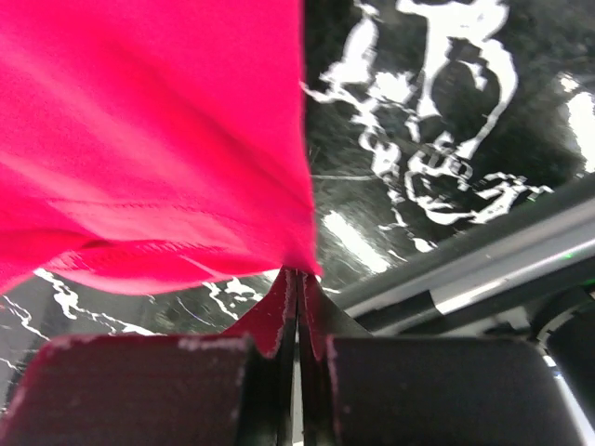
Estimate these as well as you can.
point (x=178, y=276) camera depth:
150 mm.
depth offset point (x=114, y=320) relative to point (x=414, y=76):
79 mm.
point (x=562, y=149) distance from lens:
124 mm.
